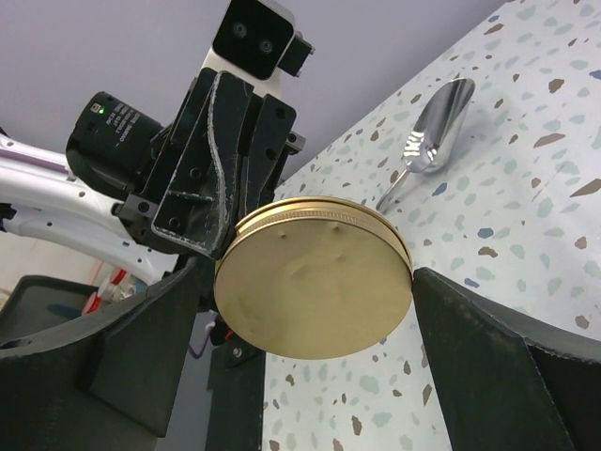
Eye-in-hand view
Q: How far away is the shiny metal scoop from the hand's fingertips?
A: about 13.1 inches
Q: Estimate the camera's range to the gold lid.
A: about 5.6 inches
